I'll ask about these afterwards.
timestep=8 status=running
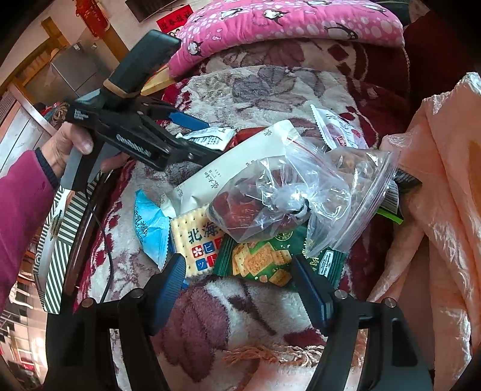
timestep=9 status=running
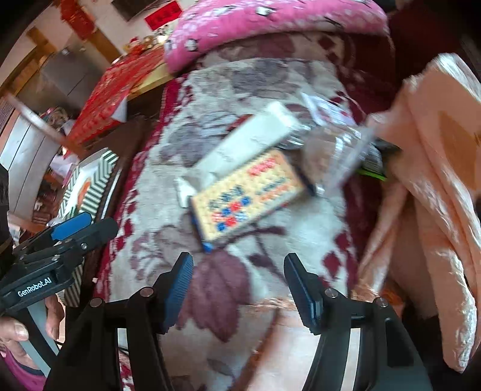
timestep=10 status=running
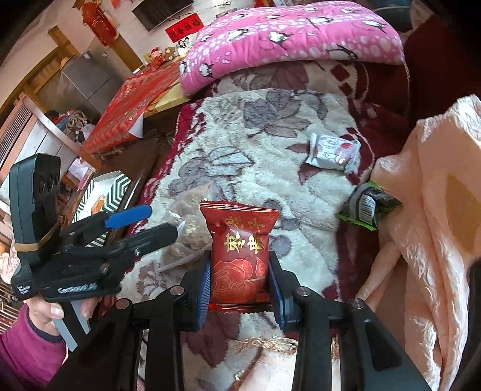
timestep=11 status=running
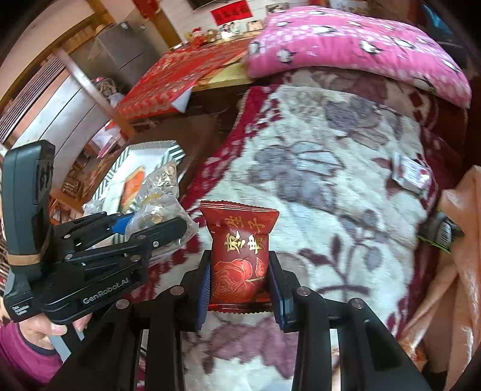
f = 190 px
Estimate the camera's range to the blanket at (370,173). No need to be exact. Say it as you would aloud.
Two hundred eight millimetres
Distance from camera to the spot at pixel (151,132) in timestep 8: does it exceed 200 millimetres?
No
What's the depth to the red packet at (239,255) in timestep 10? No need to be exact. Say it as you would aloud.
One hundred one millimetres
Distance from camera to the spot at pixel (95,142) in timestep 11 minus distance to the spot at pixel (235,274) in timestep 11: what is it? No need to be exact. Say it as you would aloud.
One thousand five hundred fourteen millimetres
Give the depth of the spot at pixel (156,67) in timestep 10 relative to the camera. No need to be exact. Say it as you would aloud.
One thousand six hundred fourteen millimetres
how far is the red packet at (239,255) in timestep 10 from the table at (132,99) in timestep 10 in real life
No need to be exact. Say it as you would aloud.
One thousand two hundred seventy-nine millimetres
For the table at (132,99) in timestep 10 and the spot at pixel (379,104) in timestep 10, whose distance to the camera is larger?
The table at (132,99) in timestep 10
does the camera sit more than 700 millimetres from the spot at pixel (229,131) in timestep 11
No
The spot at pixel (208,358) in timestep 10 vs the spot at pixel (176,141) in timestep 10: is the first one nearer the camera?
Yes
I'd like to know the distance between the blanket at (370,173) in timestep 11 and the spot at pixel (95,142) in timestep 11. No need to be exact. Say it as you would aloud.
Two thousand four hundred forty-one millimetres
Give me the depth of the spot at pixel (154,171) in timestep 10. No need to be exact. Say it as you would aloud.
Three hundred ninety-two millimetres
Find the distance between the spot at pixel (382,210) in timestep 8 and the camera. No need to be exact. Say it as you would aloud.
One hundred nine millimetres
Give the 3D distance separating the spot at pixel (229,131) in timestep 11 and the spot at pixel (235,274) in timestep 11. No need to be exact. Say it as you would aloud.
Three hundred sixty-three millimetres
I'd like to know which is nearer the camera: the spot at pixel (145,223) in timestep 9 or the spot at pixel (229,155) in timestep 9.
The spot at pixel (229,155) in timestep 9
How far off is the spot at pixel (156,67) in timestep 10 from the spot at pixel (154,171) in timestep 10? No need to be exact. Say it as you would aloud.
Two thousand two hundred three millimetres
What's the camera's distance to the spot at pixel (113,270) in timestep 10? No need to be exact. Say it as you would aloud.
Ninety-two millimetres
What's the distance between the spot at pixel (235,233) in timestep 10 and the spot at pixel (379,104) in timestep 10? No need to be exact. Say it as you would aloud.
Three hundred fifty-five millimetres
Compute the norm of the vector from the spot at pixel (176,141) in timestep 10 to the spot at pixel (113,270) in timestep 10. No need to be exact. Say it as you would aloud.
Three hundred seventy-six millimetres
